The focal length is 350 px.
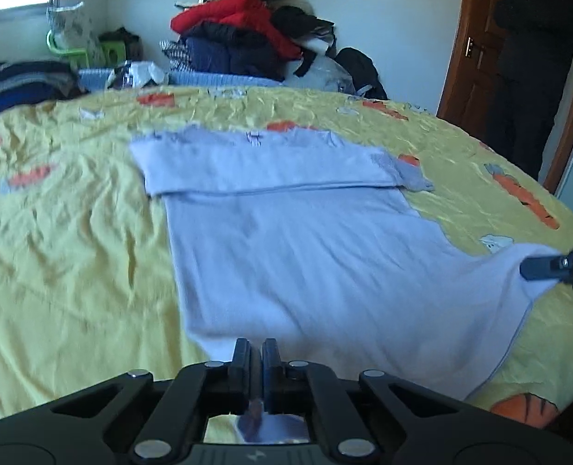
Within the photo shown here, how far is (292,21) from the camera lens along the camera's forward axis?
1.676m

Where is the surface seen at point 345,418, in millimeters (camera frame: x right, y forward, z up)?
(14, 67, -40)

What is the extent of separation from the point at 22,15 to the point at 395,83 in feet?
8.359

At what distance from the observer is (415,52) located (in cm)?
198.4

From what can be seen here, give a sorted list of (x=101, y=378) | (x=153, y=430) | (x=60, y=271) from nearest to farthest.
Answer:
1. (x=153, y=430)
2. (x=101, y=378)
3. (x=60, y=271)

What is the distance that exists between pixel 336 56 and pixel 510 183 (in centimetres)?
181.5

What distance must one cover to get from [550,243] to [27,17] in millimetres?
2746

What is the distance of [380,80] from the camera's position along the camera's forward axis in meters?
2.126

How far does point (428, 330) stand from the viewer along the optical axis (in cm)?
25.1

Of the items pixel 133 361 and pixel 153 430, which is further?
pixel 133 361

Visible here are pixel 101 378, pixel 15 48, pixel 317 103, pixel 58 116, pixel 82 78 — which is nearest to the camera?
pixel 101 378

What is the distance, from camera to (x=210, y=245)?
295 millimetres

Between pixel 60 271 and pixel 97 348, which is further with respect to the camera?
pixel 60 271

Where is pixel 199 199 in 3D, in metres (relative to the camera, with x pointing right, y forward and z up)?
(-0.092, 0.359, 0.036)

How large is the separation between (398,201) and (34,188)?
457 mm

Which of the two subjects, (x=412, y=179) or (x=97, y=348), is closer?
(x=97, y=348)

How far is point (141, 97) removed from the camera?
2.289ft

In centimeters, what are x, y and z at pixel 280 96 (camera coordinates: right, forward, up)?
(-1.0, 82.9, 34.6)

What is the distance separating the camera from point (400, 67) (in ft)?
6.749

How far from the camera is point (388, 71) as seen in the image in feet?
6.842

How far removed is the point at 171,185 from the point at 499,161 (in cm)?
75.1

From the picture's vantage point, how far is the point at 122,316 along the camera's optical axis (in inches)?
8.59

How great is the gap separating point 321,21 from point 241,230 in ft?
6.772
